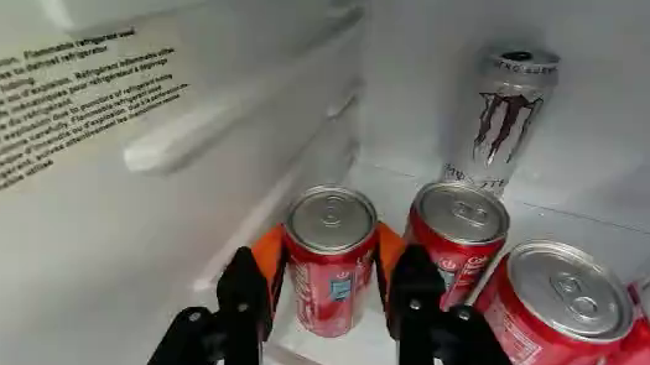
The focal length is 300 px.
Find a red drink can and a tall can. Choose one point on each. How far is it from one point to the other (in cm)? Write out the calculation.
Red drink can: pixel (457, 222), depth ~ 17.0 cm
Tall can: pixel (511, 89), depth ~ 23.1 cm
Difference in the image plane ~ 11.9 cm
Depth difference = 23.1 - 17.0 = 6.1 cm
Distance = sqrt(difference in the image plane**2 + depth difference**2) = sqrt(11.9**2 + 6.1**2) = 13.4 cm
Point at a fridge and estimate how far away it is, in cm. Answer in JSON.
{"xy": [160, 55], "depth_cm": 10.9}
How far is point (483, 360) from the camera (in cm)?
10.3
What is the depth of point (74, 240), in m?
0.099
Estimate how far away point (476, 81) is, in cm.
25.2
